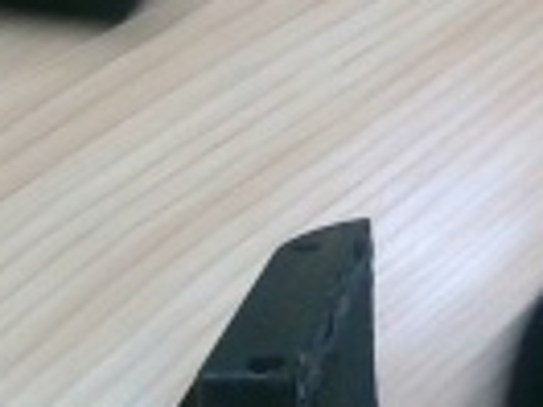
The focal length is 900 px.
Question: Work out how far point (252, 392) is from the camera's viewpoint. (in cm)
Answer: 7.5

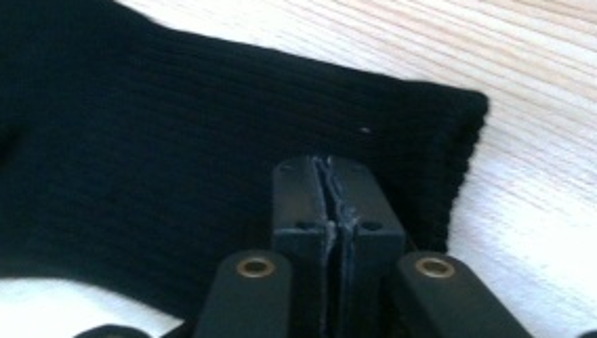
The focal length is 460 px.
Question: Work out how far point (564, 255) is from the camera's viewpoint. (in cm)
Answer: 11.6

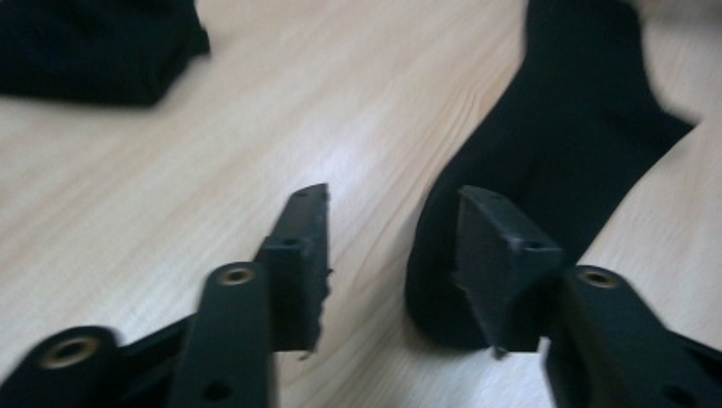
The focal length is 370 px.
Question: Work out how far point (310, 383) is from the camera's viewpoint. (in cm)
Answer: 12.1

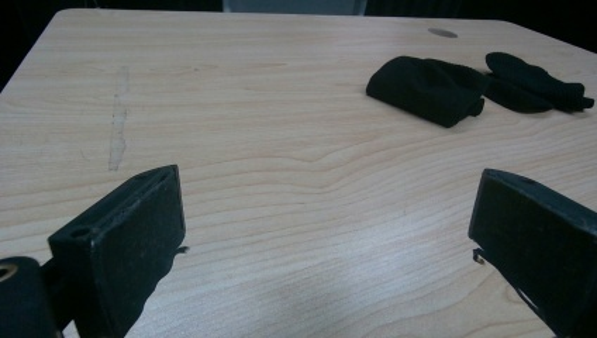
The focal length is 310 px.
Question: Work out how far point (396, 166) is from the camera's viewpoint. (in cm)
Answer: 21.3

